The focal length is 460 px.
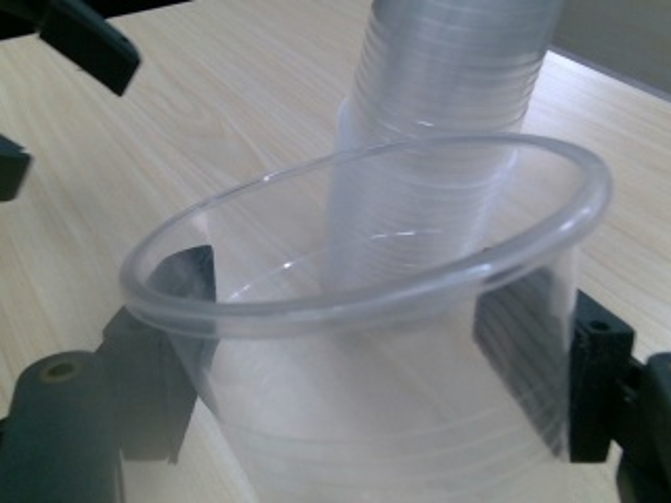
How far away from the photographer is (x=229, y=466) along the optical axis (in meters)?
0.174

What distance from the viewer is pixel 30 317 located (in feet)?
0.680

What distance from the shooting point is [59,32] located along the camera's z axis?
0.180 meters

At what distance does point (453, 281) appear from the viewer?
0.061 m

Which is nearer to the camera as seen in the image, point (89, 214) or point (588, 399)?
point (588, 399)

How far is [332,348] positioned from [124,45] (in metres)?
0.186

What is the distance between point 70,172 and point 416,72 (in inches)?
9.41

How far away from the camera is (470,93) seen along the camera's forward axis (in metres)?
0.139

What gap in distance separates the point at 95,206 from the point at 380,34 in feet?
0.653

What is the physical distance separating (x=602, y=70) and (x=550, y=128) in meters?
1.449

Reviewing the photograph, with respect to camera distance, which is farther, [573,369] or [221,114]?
[221,114]

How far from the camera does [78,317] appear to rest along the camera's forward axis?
210 millimetres

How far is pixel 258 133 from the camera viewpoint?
325 millimetres

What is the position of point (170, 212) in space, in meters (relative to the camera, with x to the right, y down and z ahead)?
(-0.097, -0.023, 0.263)

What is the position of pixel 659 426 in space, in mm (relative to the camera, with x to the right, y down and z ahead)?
(44, 24, 65)

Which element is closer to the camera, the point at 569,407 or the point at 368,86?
the point at 569,407

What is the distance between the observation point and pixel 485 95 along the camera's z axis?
141mm

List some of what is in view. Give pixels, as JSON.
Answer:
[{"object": "single clear cup", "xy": [368, 346]}]
